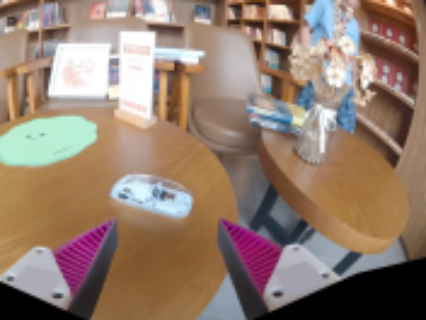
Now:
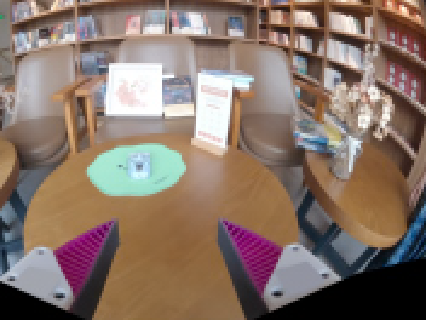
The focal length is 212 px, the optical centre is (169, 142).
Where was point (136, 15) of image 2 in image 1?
[101, 3]
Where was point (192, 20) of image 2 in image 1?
[156, 7]
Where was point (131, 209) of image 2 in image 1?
[18, 180]
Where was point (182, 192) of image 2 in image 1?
[81, 165]
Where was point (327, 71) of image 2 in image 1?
hidden
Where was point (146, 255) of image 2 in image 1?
[12, 234]
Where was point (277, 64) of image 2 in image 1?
[239, 47]
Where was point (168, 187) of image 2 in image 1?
[66, 159]
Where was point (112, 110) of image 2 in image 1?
[56, 91]
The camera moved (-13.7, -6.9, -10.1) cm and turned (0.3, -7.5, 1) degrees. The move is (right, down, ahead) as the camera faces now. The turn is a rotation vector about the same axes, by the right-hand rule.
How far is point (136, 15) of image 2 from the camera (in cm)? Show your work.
Match in image 1: (101, 3)
Lens distortion: too large to triangulate
Estimated depth ≈ 191.6 cm
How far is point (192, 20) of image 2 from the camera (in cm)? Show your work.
Match in image 1: (156, 7)
Lens distortion: too large to triangulate
Estimated depth ≈ 175.2 cm
